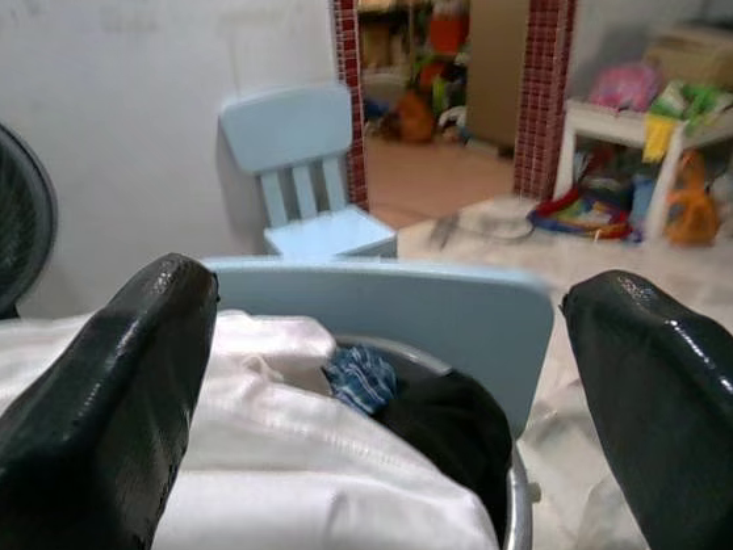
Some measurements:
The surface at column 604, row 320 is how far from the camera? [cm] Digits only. 8.9
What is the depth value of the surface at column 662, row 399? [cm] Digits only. 7.5
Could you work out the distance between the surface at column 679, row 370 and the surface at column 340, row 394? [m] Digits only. 0.304
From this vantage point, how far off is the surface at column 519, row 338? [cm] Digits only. 47.5
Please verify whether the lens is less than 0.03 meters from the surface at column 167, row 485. No
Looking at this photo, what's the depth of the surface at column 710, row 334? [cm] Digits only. 7.5
